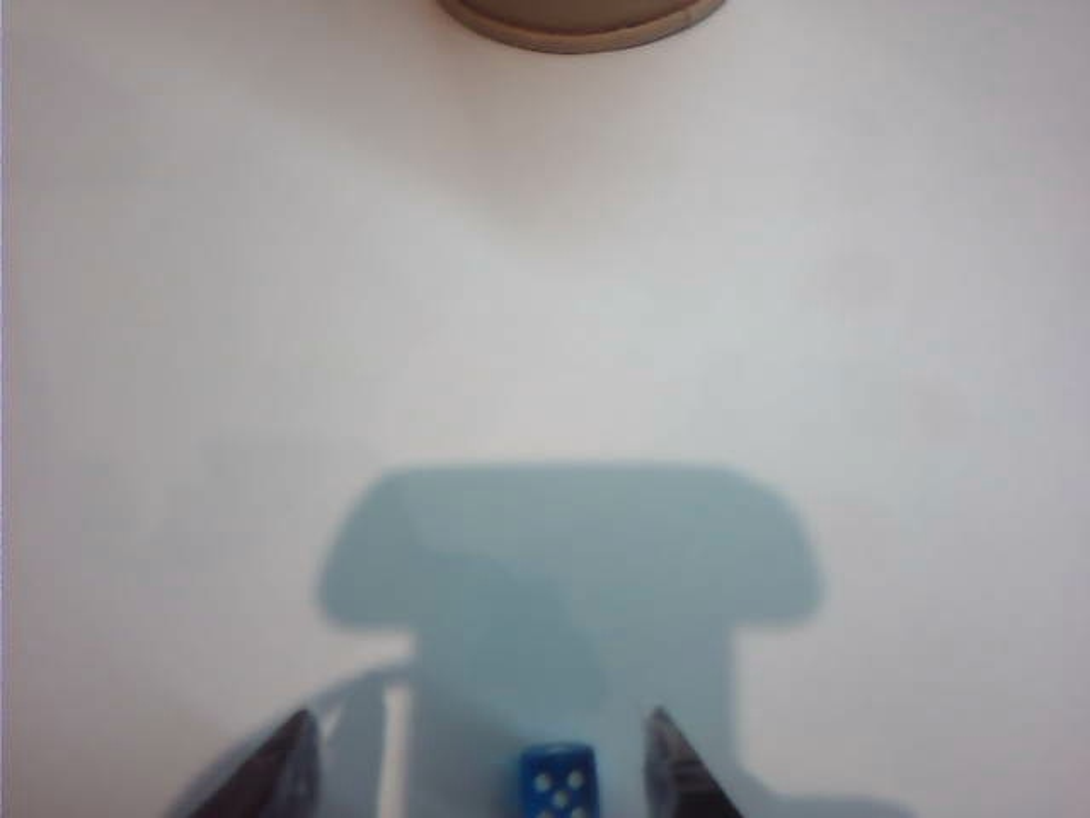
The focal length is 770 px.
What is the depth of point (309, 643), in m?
0.130
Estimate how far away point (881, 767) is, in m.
0.126
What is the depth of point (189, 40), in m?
0.159
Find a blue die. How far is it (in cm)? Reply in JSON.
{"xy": [557, 776], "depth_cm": 11.5}
